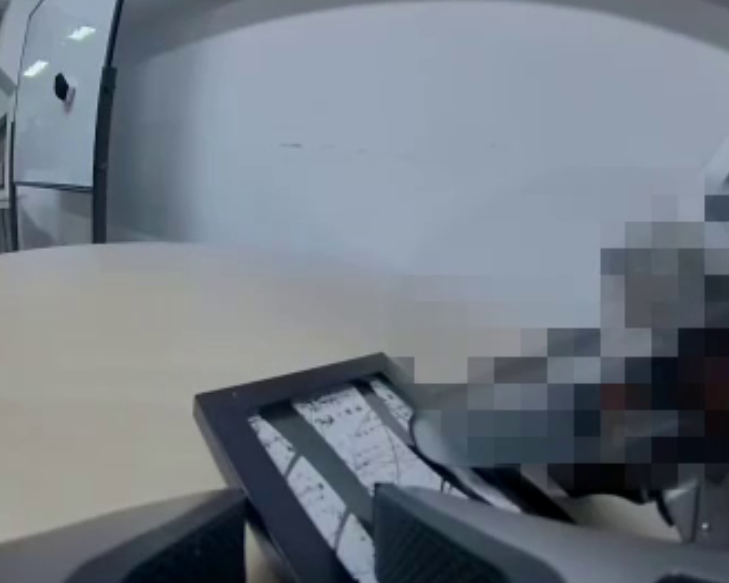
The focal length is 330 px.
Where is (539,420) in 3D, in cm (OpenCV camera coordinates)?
(5.9, 4.1, 10.2)

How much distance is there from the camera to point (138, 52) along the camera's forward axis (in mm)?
1045

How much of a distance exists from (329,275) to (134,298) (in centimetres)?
33.5

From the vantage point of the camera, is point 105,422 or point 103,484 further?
point 105,422

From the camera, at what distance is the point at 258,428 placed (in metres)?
0.117

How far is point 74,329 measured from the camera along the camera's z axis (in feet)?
0.745

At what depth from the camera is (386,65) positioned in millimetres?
668

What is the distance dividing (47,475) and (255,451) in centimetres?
10.9

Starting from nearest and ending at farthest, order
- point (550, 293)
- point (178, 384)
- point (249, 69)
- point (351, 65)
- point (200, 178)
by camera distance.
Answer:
point (178, 384) < point (550, 293) < point (351, 65) < point (249, 69) < point (200, 178)

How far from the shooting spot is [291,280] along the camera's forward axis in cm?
51.3

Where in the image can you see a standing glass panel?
[78, 54]

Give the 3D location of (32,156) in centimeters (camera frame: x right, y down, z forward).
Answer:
(-139.8, -64.5, 98.6)

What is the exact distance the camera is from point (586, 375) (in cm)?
9.5

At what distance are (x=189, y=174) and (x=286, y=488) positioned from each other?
1.135m

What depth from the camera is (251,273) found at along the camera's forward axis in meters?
0.512

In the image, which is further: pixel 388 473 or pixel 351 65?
pixel 351 65

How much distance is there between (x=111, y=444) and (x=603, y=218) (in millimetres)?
719

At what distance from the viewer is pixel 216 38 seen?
33.74 inches
